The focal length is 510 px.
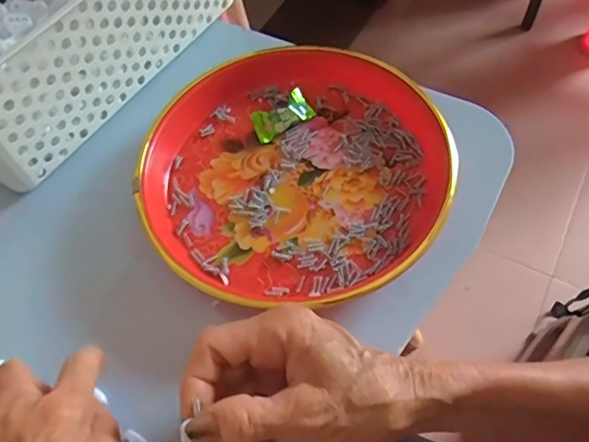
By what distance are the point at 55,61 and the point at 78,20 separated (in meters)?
0.032

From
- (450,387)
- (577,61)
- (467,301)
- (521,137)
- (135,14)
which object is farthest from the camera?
(521,137)

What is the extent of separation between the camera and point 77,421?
233mm

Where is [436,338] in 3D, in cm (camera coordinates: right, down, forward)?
(28.8, 23.8, 103.7)

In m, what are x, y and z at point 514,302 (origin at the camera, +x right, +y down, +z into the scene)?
(0.469, 0.174, 1.085)

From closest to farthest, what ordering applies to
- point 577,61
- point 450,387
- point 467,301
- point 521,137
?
point 450,387 → point 467,301 → point 577,61 → point 521,137

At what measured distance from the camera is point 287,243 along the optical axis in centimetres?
35.2

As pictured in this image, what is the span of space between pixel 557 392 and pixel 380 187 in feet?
0.558

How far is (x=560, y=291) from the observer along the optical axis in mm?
1088

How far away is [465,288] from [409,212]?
2.650ft

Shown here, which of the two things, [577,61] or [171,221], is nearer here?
[171,221]

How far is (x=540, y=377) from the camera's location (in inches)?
10.62

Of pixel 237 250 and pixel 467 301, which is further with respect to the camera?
pixel 467 301

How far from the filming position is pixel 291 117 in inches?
15.59

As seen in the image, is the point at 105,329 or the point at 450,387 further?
the point at 105,329

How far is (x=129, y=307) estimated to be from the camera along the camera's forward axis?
0.354m

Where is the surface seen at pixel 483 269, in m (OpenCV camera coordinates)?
(0.411, 0.106, 1.108)

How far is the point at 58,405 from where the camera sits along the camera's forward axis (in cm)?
23.4

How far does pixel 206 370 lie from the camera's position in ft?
0.834

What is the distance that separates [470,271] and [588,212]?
2.646ft

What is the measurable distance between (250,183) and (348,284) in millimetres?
108

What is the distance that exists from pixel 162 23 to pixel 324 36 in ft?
5.313

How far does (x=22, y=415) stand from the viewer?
229 mm
